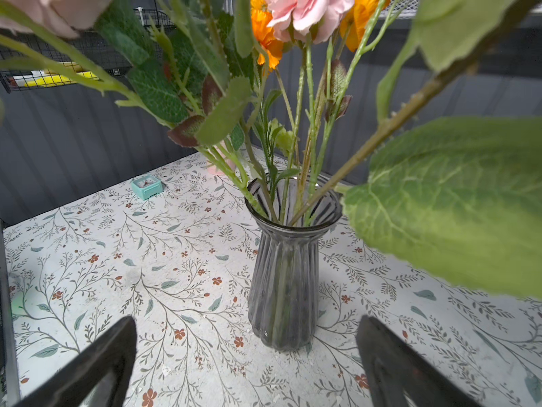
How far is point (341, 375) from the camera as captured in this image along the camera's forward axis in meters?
0.306

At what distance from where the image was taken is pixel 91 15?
79 millimetres

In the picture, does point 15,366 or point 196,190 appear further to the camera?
point 196,190

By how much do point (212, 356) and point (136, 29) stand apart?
0.344m

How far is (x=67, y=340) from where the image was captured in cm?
31.0

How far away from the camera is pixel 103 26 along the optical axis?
0.085 metres

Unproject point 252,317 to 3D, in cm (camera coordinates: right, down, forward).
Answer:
(-2.8, 14.8, 31.9)

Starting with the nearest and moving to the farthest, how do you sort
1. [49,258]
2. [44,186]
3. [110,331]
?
[110,331]
[49,258]
[44,186]

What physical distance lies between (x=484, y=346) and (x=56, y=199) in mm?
936

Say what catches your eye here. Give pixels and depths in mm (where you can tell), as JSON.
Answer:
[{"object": "smoky ribbed glass vase", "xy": [282, 274]}, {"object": "floral counter", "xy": [153, 282], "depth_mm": 392}]

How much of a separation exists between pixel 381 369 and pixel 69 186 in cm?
79.2

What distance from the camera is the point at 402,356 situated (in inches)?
3.04

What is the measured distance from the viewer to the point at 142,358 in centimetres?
30.1

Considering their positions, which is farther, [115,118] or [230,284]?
[115,118]

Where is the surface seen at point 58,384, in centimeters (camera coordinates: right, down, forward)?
(-5.3, 4.2, 5.3)

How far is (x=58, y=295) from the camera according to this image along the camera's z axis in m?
0.361

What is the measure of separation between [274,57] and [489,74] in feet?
1.420

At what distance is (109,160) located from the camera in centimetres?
64.1
